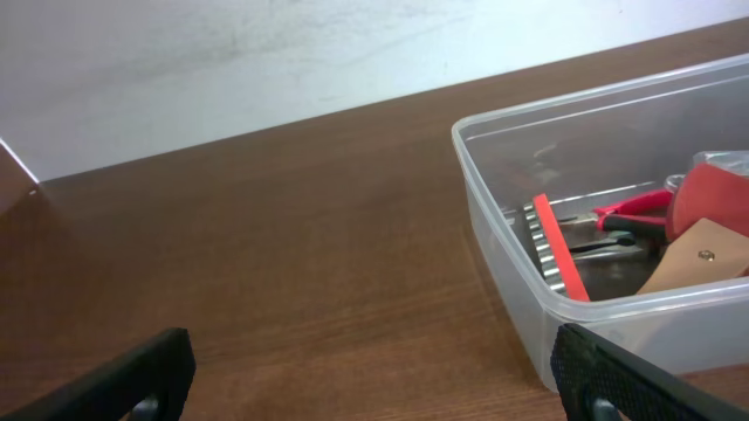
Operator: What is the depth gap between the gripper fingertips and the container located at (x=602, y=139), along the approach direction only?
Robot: 9.0 inches.
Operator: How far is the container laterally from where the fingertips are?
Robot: It's 7.2 inches right.
